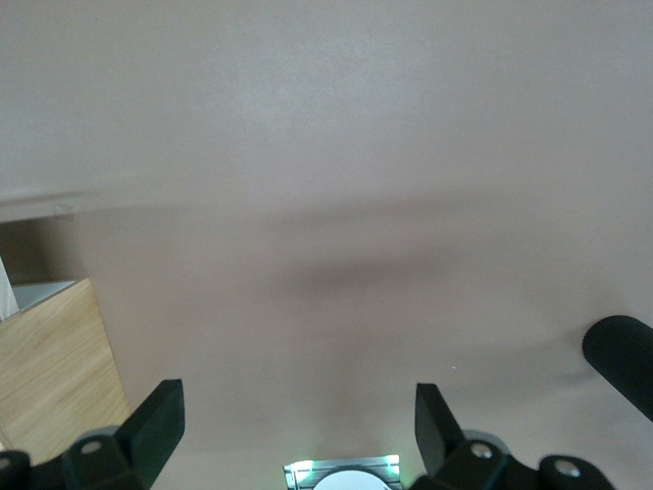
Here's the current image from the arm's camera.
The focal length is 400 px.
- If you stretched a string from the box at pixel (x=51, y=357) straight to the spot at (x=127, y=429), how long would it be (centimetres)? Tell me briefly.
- The estimated distance from the spot at (x=127, y=429) to the box at pixel (x=51, y=357) is 49.5 cm.
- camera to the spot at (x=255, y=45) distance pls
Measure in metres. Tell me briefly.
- From the lens, the spot at (x=255, y=45) is about 0.494 m away.
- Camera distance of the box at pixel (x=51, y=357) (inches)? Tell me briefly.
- The distance between the lens and the box at pixel (x=51, y=357) is 19.8 in.
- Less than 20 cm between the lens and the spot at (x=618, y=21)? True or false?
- false
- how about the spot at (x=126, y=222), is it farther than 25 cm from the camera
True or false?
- true
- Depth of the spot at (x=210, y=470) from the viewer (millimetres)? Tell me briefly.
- The distance from the camera to the spot at (x=210, y=470) is 685 mm.
